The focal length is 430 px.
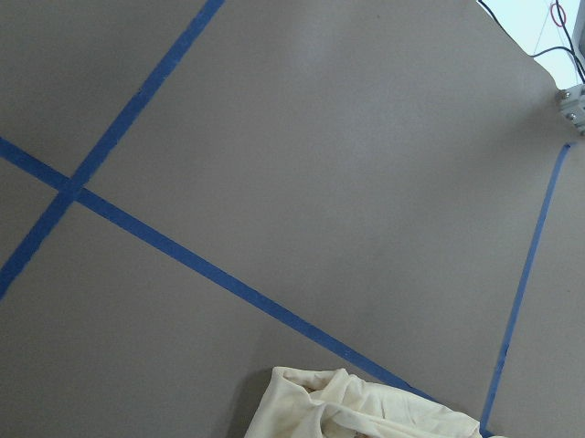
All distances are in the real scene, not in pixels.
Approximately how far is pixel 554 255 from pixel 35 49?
0.519m

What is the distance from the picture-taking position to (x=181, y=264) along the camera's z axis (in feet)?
0.954

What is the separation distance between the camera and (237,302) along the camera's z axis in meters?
0.305

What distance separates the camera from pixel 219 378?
29.4 cm

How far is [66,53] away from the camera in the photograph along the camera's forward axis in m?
0.274

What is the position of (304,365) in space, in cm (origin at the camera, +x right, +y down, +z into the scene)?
(0.9, 11.0, 32.4)

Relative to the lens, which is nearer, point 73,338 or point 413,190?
point 73,338

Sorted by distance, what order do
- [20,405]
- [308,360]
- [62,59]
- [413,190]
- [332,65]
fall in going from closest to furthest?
[20,405] < [62,59] < [308,360] < [332,65] < [413,190]

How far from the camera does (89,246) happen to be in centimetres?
26.7

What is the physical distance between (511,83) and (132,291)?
17.64 inches

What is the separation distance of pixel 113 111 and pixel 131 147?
0.085 ft

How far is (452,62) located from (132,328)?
15.31 inches

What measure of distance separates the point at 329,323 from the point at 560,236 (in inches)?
12.50

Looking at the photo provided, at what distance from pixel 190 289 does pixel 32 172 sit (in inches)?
4.79

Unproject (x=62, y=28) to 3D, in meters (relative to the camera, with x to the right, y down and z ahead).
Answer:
(-0.150, -0.126, 0.275)

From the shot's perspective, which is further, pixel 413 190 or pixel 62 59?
pixel 413 190

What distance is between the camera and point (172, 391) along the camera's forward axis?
27.8 cm

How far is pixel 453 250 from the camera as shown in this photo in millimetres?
406

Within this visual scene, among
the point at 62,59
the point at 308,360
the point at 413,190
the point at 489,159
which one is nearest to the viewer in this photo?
the point at 62,59

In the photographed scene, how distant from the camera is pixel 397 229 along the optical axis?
0.379m

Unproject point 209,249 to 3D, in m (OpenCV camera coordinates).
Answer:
(-0.059, 0.020, 0.301)

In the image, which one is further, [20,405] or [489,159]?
[489,159]

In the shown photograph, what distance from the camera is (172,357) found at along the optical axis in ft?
0.922
